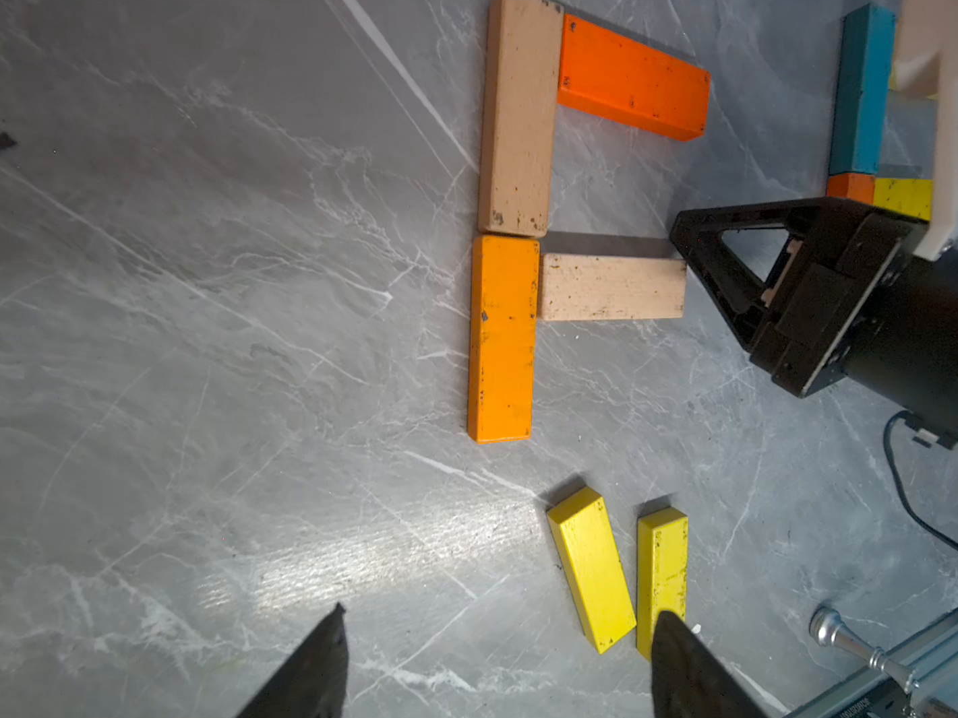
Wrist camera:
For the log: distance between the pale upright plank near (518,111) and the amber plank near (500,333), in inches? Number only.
3.5
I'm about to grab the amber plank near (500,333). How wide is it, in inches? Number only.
1.2
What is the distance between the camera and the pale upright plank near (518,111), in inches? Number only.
7.5
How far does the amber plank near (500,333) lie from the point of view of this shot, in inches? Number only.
8.0
